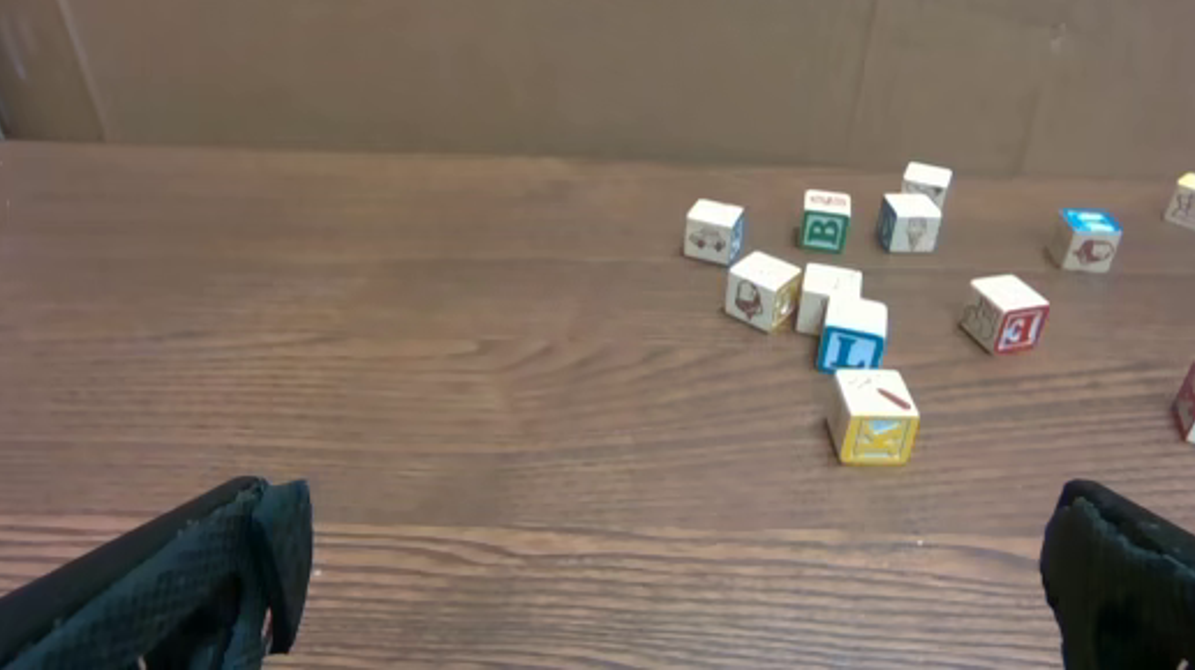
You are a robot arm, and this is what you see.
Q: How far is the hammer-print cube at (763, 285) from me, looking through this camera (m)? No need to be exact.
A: It's roughly 0.41 m from the lens.
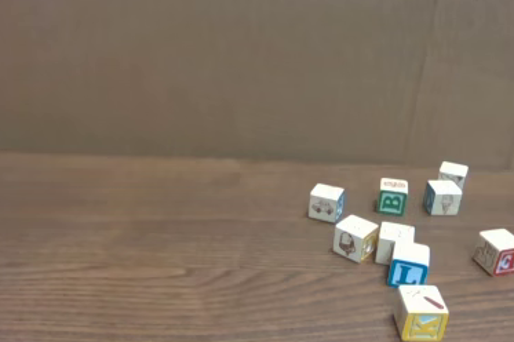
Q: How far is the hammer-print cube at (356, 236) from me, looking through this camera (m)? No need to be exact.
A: It's roughly 0.41 m from the lens.
